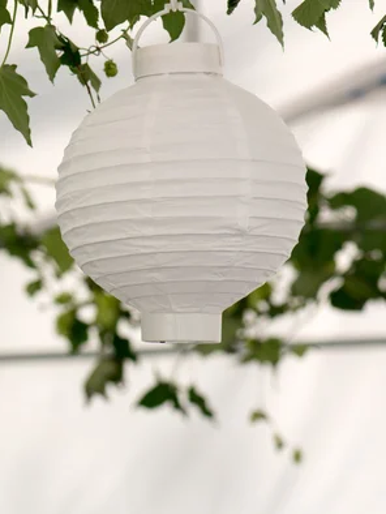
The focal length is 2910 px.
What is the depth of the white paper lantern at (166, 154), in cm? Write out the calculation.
Endpoints: (164, 9), (218, 342)
Actual size ≈ 28.4 cm
Size in the image = √((218 - 164)² + (342 - 9)²) = 337 px
Distance = focal length · actual size / size in the image = 2910 · 28.4 / 337 = 245.2 cm
